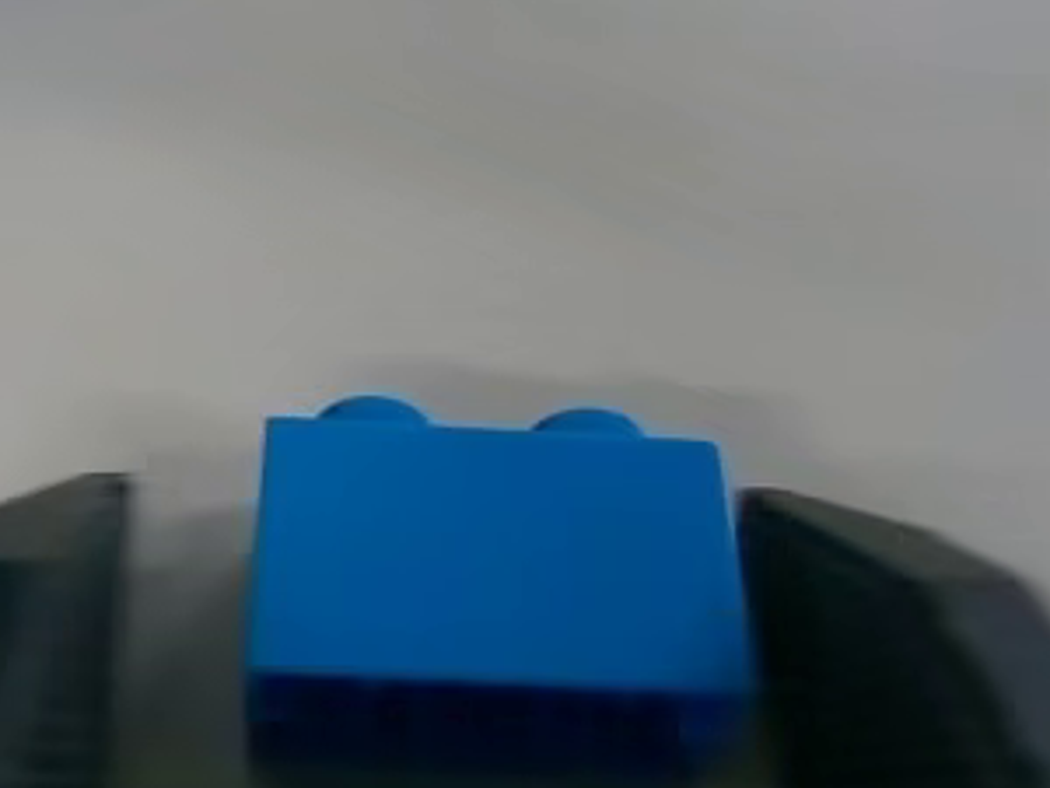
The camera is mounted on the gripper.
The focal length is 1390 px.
Q: Tell me if the small blue studded plastic brick would slide into a 0.02 metres opening without touching the sides. Answer in JSON.
A: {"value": false}
Q: camera to the small blue studded plastic brick distance pls
Report lengths in meters. Answer in JSON.
A: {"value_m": 0.088}
